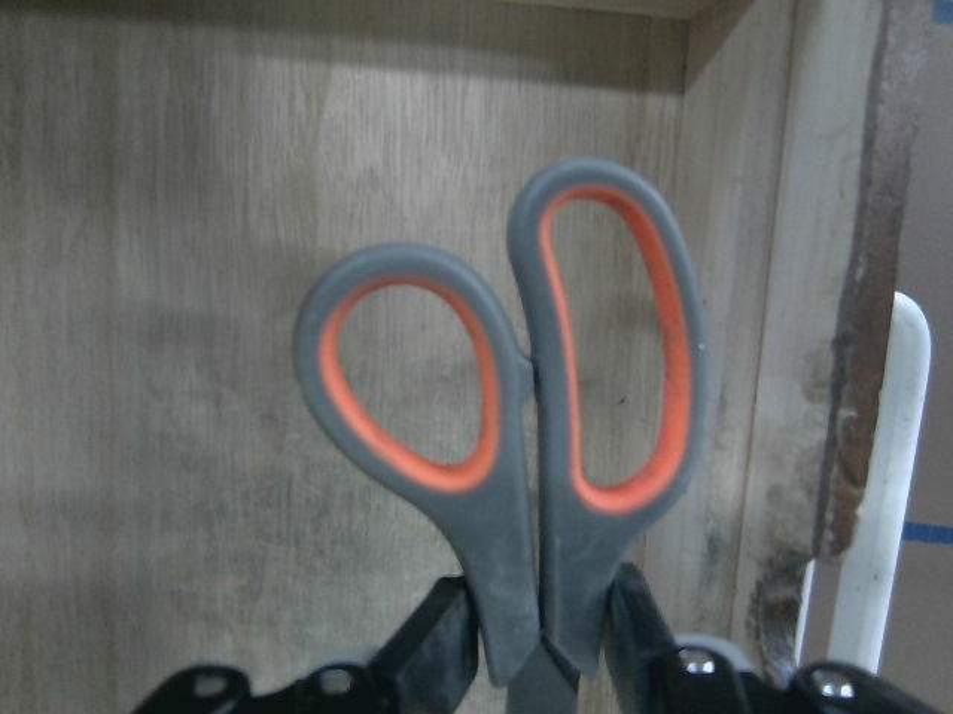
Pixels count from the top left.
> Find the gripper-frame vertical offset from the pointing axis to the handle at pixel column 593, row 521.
Seen from the wrist camera, the handle at pixel column 593, row 521 sits off the gripper axis vertically, at 2.9 cm up.
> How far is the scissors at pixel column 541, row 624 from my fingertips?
The scissors lie roughly 2.2 cm from the fingertips.
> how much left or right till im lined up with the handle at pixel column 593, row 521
Taken left-right from the claw, the handle at pixel column 593, row 521 is located 1.0 cm right.
